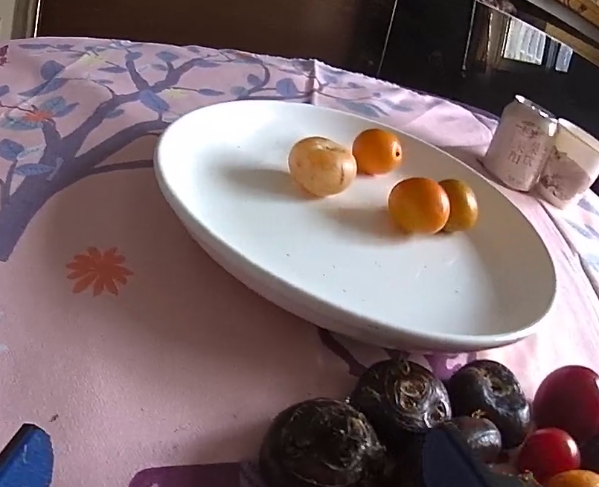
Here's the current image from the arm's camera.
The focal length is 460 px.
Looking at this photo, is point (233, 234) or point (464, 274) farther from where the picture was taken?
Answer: Point (464, 274) sits farther back.
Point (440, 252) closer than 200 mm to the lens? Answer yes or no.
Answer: no
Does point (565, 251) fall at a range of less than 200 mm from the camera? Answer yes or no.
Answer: no
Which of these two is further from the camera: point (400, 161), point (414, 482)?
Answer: Point (400, 161) sits farther back.
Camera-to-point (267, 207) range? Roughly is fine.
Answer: Looks like 272 mm.
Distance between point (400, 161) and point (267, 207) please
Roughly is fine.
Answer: Best guess: 150 mm.
